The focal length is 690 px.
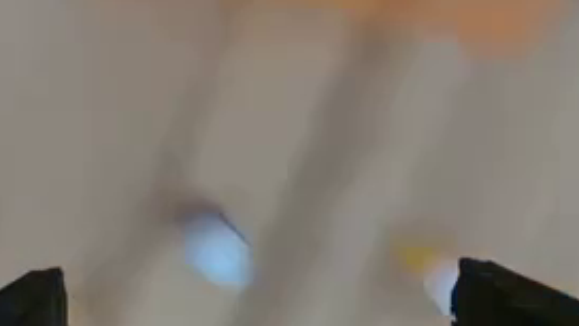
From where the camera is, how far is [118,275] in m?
0.25

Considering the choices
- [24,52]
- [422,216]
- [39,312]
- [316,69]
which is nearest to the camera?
[39,312]

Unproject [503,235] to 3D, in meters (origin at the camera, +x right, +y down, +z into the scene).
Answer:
(0.087, 0.030, 0.299)

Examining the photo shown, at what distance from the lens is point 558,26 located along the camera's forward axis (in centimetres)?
28.7

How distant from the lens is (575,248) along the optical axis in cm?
31.1

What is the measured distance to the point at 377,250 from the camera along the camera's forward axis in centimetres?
28.4

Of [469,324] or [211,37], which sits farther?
[211,37]

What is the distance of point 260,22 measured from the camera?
9.85 inches

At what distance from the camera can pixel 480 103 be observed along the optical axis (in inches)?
11.17

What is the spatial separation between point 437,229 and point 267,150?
8.0 centimetres

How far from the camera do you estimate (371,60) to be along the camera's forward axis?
266mm

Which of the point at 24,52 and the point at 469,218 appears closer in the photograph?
the point at 24,52

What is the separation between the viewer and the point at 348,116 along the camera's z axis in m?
0.27

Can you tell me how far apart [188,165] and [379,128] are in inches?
2.98

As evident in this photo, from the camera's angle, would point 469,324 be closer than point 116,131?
Yes

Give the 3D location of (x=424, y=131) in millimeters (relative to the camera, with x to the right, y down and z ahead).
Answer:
(51, -12, 279)

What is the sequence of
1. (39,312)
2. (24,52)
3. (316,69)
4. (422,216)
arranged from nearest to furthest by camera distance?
(39,312) < (24,52) < (316,69) < (422,216)

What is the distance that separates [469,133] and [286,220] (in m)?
0.08

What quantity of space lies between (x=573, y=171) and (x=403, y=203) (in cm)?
7.5

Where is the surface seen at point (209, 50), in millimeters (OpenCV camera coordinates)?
(-29, -41, 247)

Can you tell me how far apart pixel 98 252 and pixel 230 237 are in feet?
0.16

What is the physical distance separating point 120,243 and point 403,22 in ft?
0.44

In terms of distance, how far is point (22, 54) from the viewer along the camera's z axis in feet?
0.75
